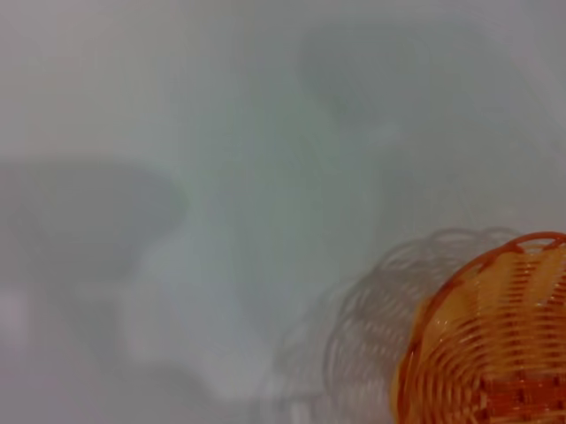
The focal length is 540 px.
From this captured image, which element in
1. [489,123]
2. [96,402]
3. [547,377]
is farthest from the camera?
[489,123]

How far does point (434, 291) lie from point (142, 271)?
5.55 inches

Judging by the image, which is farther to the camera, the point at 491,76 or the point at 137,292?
the point at 491,76

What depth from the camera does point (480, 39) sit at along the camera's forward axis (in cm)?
31.6

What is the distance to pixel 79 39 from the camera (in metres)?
0.24

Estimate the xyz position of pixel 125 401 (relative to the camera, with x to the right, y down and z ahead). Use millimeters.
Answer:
(-59, 73, 212)

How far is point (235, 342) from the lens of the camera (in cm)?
23.1

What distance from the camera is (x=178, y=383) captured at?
0.22 m

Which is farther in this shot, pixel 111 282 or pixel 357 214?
pixel 357 214

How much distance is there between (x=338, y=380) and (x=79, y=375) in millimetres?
109

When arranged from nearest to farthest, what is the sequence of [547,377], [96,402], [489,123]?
1. [96,402]
2. [547,377]
3. [489,123]

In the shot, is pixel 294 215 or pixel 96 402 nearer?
pixel 96 402

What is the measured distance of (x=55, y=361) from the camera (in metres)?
0.21

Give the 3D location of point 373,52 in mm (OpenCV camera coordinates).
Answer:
(52, -87, 290)

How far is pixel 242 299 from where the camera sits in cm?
23.6

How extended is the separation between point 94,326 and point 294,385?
0.09 meters

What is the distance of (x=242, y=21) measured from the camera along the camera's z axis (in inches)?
10.59

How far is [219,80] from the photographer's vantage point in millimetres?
257

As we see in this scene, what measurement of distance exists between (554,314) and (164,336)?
0.18m

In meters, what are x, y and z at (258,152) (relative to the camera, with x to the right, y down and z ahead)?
(-0.009, -0.029, 0.255)

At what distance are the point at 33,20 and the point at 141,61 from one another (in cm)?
4.8

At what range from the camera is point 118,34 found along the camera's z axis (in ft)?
0.81

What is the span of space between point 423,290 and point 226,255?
3.92 inches
